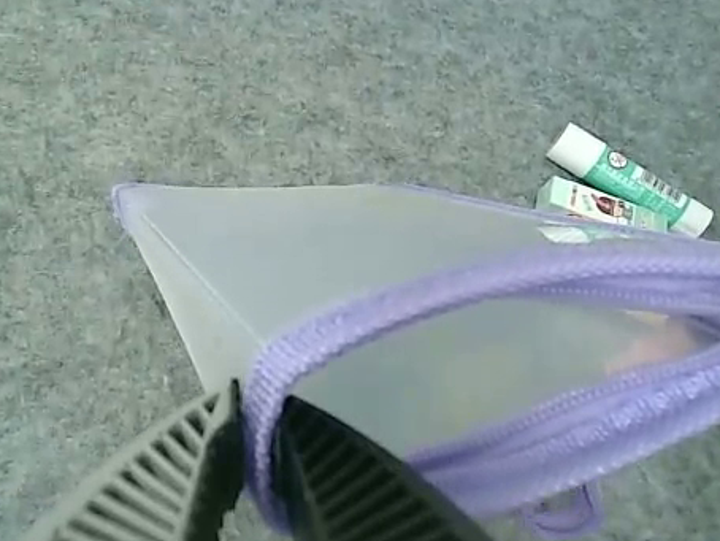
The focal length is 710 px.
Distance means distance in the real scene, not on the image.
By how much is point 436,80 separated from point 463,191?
6.7 centimetres

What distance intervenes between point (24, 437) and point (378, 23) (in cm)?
26.8

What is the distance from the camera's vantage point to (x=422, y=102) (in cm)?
37.0

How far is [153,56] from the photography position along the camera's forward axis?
1.120 feet

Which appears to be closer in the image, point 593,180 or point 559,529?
point 559,529

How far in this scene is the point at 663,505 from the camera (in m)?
0.310

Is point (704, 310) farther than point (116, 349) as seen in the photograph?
No

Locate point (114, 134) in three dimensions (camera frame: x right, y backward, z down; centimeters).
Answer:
(-11.1, -31.8, -6.2)

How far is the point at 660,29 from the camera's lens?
0.436m

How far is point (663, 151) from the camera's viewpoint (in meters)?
0.396

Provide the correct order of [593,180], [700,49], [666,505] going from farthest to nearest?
[700,49] > [593,180] > [666,505]

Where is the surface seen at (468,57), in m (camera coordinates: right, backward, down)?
(0.057, -0.391, -0.113)

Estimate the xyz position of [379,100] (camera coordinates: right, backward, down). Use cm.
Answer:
(1.0, -36.4, -8.5)

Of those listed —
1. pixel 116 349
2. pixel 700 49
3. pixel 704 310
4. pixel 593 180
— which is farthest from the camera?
pixel 700 49

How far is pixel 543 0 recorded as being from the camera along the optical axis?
0.423m

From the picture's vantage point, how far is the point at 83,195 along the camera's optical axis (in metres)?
0.301

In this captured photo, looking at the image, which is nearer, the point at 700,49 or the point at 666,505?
the point at 666,505

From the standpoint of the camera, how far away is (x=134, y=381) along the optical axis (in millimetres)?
274

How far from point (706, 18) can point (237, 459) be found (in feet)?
1.445

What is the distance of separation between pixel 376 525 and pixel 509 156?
29.9 cm

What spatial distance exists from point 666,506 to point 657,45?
0.261 meters

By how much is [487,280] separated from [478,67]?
281mm

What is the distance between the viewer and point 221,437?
0.369 ft
